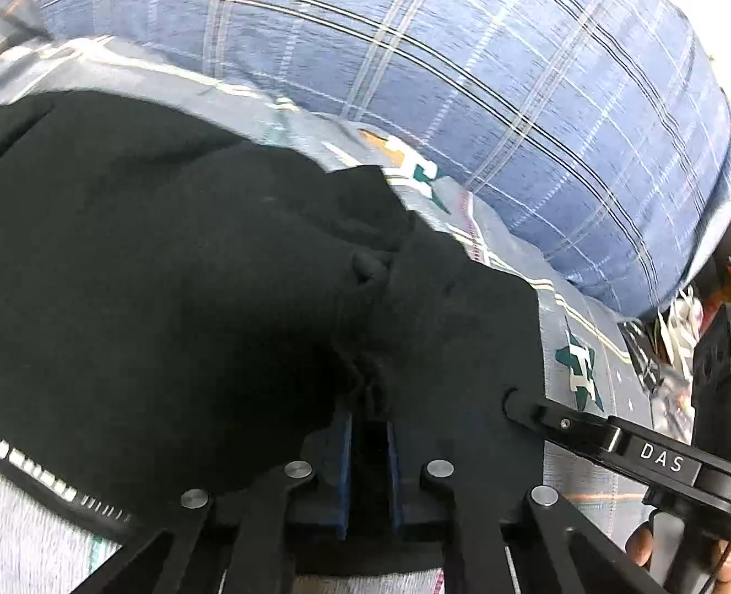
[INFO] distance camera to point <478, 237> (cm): 29.2
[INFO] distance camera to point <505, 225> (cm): 37.5
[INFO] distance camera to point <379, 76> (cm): 26.3
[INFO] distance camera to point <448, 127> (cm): 29.6
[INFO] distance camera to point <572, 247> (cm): 38.5
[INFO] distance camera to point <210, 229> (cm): 11.8
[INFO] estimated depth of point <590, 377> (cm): 27.9
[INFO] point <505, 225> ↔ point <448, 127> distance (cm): 14.2
